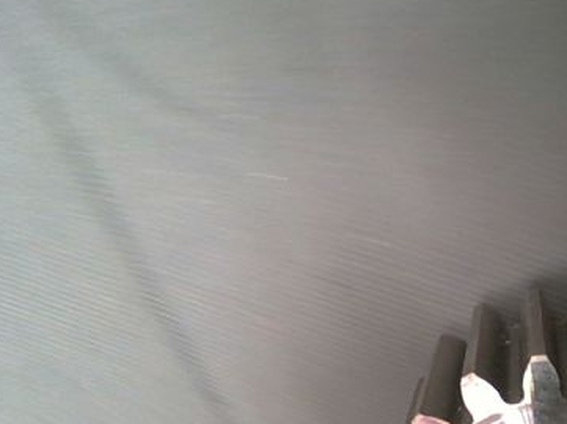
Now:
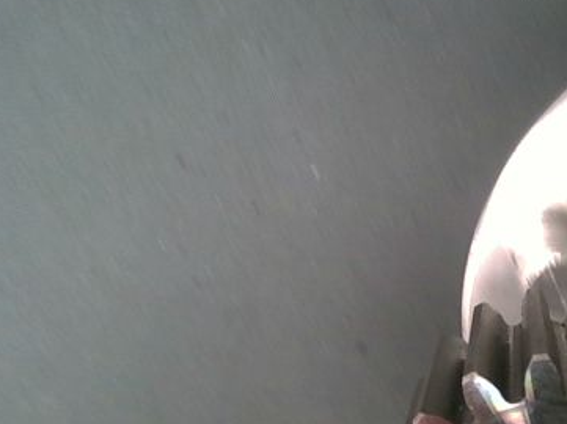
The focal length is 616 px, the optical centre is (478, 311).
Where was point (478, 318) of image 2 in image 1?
on the gripper
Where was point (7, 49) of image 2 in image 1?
out of view
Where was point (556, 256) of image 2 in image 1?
moved
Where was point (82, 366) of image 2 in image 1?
[510, 259]
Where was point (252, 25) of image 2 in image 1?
out of view
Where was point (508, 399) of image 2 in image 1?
moved
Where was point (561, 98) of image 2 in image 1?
out of view
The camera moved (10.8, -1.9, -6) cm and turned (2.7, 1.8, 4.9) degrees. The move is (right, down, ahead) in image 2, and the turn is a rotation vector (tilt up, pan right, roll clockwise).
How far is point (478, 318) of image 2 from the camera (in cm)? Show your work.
In image 1: it moves with the camera, so can't triangulate
Depth: about 8.8 cm
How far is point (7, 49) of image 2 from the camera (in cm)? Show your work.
In image 1: out of view, so can't triangulate
Depth: about 13.4 cm
